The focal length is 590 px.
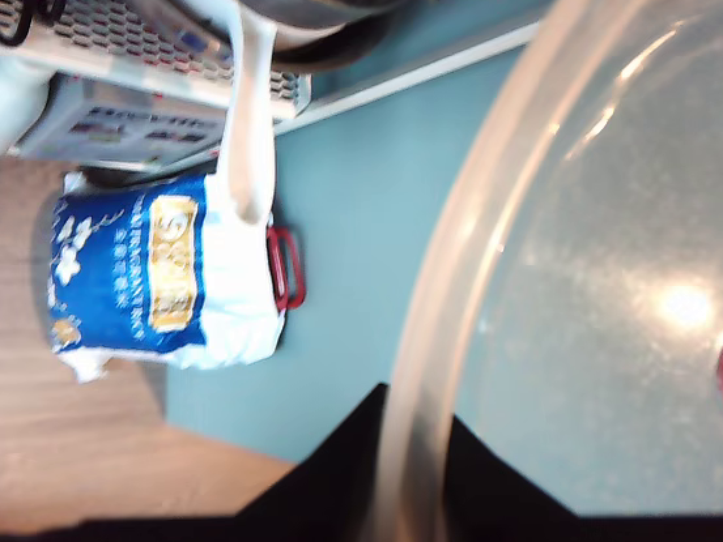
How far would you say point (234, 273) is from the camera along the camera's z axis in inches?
28.30

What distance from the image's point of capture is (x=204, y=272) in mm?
737

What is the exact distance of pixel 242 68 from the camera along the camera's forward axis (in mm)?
378

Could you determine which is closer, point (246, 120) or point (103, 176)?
point (246, 120)

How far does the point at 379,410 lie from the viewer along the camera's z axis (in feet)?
0.380

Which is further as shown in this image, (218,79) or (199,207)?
(199,207)

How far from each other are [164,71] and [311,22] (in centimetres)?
15.1

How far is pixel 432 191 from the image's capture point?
542 mm

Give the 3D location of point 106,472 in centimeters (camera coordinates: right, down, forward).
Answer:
(-37.4, 29.7, 88.8)

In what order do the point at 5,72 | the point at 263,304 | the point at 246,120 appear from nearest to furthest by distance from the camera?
the point at 246,120 < the point at 5,72 < the point at 263,304

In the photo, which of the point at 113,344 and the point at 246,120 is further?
the point at 113,344

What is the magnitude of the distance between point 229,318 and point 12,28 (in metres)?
0.389

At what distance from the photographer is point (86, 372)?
0.849m

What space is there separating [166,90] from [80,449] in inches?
23.64

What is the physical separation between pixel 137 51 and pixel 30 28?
0.074 meters

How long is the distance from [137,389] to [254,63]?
68.2 cm

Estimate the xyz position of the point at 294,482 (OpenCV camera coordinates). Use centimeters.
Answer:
(-1.0, 3.2, 8.9)

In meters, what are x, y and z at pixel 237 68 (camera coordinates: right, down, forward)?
(-0.078, -0.128, 0.379)

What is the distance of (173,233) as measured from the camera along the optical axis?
2.452 ft

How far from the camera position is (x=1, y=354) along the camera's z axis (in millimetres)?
812

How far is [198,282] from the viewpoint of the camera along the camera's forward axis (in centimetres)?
73.9

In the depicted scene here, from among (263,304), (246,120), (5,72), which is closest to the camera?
(246,120)

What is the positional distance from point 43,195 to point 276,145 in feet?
1.159
